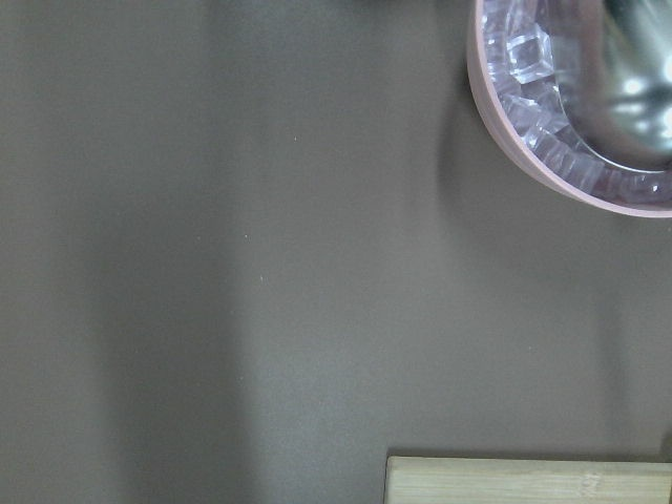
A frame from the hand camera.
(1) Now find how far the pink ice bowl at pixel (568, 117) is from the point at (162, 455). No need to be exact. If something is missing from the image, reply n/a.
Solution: The distance is about 34 cm.
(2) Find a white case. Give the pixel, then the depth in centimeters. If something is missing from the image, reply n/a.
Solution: n/a
